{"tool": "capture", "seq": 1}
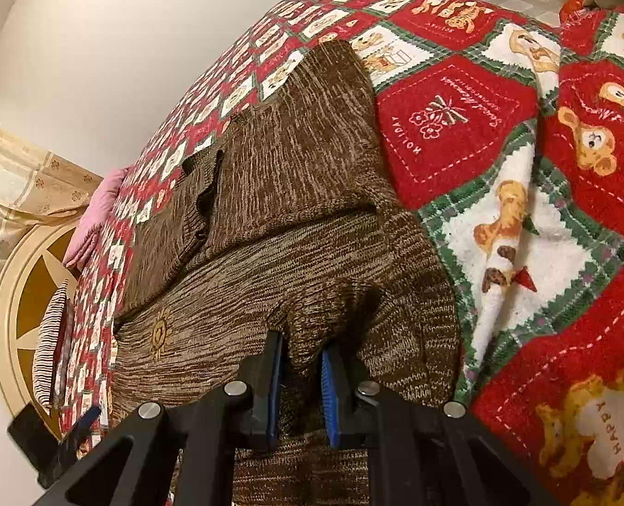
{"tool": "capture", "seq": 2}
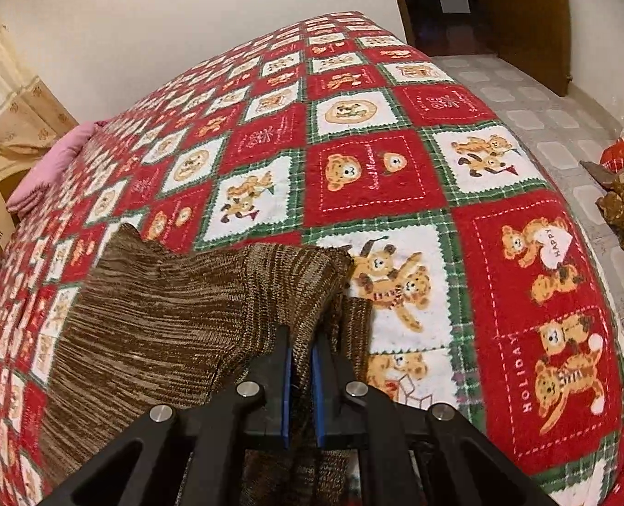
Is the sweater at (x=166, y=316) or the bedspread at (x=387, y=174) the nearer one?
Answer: sweater
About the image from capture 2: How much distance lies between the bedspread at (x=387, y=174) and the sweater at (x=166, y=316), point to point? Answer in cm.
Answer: 16.6
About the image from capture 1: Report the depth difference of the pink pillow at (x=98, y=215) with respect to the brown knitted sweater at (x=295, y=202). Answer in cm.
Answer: 95.7
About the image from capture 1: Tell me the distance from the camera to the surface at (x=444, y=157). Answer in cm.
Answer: 11.5
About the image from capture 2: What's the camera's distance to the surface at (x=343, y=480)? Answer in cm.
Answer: 8.6
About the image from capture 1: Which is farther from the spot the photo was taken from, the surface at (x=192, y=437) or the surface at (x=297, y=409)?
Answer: surface at (x=297, y=409)
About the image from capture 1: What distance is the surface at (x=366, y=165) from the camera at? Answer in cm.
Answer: 12.7
